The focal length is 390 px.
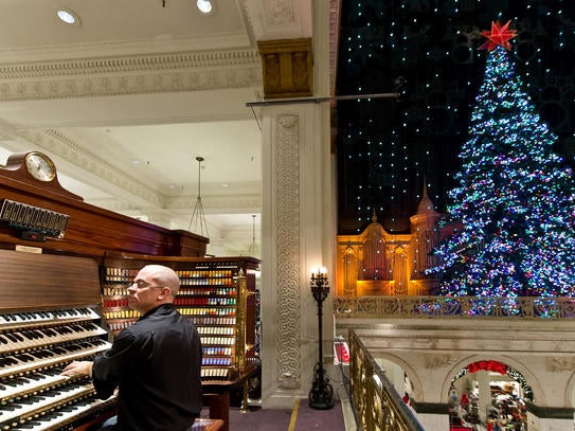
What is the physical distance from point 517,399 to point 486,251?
7.47 m

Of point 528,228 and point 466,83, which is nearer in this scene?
point 528,228

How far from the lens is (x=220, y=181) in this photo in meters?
13.5

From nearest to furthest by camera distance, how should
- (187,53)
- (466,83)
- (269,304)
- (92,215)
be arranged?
(92,215) < (269,304) < (187,53) < (466,83)

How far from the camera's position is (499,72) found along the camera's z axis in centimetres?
1028

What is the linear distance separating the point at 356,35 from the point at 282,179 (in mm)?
6990

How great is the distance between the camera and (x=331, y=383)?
5.60 m

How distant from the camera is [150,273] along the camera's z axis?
95.7 inches

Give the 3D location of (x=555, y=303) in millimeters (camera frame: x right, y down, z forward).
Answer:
(6302, 2068, 8963)

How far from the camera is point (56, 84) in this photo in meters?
7.13

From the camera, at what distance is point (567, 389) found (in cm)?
942

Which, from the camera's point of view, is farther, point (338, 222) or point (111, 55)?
point (338, 222)

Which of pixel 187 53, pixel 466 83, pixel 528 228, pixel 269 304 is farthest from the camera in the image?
pixel 466 83

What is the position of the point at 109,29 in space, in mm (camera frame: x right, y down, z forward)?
(-2911, -3052, 6415)

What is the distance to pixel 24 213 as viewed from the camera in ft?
9.16

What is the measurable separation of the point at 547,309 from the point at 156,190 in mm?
12360

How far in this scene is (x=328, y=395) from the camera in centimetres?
508

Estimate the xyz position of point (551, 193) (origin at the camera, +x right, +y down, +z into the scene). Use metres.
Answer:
(6.63, -0.56, 9.58)

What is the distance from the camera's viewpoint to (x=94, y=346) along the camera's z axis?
9.53 feet

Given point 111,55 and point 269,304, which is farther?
point 111,55

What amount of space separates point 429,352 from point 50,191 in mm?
9105

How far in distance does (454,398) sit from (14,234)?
16132mm

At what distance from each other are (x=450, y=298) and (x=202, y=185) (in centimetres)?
881
